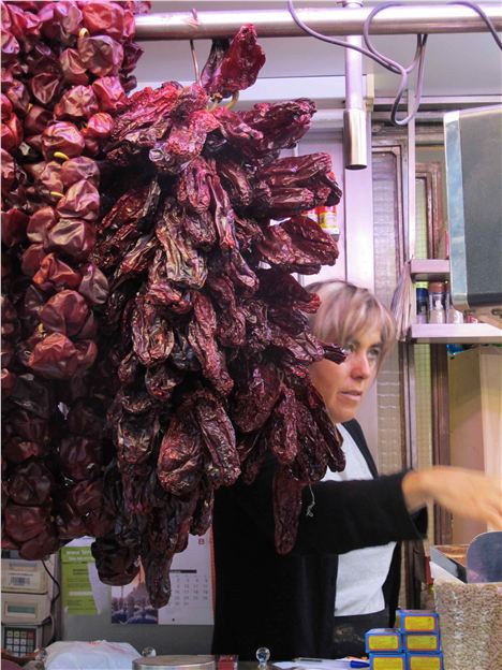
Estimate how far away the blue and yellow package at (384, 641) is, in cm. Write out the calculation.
Endpoints: (364, 641), (402, 641)
Physical size ≈ 5.7 cm
Size in the image = 402 - 364 = 38 px
Focal length ≈ 780 px
Distance from the camera = focal length * physical size / size in the image = 780 * 5.7 / 38 = 117.0 cm
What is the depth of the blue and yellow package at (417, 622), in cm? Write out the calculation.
Endpoints: (396, 621), (438, 621)
Physical size ≈ 6.2 cm
Size in the image = 438 - 396 = 42 px
Distance from the camera = focal length * physical size / size in the image = 780 * 6.2 / 42 = 115.1 cm
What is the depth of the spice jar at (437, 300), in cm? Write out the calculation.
Endpoints: (436, 281), (437, 323)
Physical size ≈ 10.8 cm
Size in the image = sqrt((437 - 436)^2 + (323 - 281)^2) = 42 px
Distance from the camera = focal length * physical size / size in the image = 780 * 10.8 / 42 = 200.6 cm
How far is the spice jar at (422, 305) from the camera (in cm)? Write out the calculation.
Endpoints: (422, 283), (422, 323)
Physical size ≈ 10.4 cm
Size in the image = 323 - 283 = 40 px
Distance from the camera = focal length * physical size / size in the image = 780 * 10.4 / 40 = 202.8 cm
